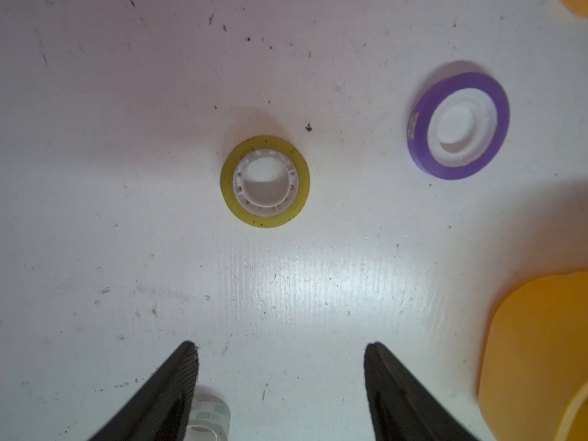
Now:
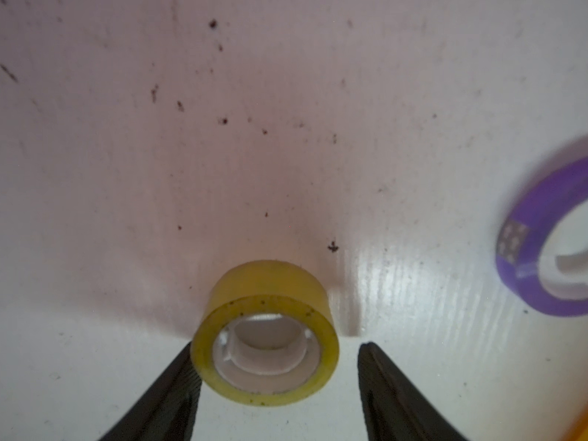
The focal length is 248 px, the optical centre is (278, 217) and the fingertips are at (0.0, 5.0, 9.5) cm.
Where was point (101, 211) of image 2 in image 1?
[169, 92]
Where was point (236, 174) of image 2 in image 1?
[252, 73]
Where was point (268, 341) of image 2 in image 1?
[265, 198]
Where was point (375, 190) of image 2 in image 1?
[333, 89]
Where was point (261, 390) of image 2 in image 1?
[261, 215]
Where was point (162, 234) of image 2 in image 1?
[204, 111]
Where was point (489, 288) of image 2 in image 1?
[405, 165]
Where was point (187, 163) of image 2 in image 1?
[225, 63]
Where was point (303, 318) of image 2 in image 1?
[288, 154]
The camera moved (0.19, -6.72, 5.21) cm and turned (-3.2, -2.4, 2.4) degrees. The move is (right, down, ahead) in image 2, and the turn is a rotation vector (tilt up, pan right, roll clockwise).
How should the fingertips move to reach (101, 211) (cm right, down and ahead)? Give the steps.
Match in image 1: (169, 92)
Lens distortion: small, but non-square pixels can throw off triangulation
Depth ≈ 8.2 cm
Right of the camera = (x - centre x) · depth / focal length = (101 - 278) · 8.2 / 248 = -5.9 cm
Down from the camera = (y - centre y) · depth / focal length = (211 - 217) · 8.2 / 248 = -0.2 cm
Offset = (right, down, depth) - fingertips = (-5.9, -0.2, 8.2) - (0.0, 5.0, 9.5) = (-5.9, -5.2, -1.3) cm
Between the fingers? no
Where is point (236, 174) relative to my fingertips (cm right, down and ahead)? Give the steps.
Match in image 1: (252, 73)
Lens distortion: small, but non-square pixels can throw off triangulation
Depth ≈ 7.8 cm
Right of the camera = (x - centre x) · depth / focal length = (236 - 278) · 7.8 / 248 = -1.3 cm
Down from the camera = (y - centre y) · depth / focal length = (174 - 217) · 7.8 / 248 = -1.4 cm
Offset = (right, down, depth) - fingertips = (-1.3, -1.4, 7.8) - (0.0, 5.0, 9.5) = (-1.3, -6.4, -1.7) cm
Between the fingers? no
